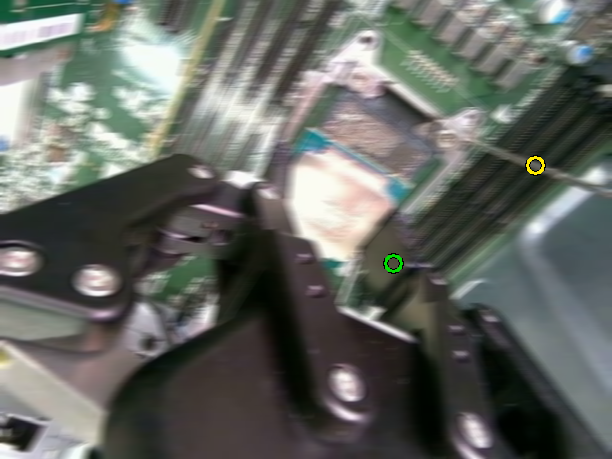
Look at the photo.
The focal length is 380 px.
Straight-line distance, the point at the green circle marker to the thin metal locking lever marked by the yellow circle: 5.8 centimetres.
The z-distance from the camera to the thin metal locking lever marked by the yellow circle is 12.7 centimetres.
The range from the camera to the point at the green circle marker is 13.3 centimetres.
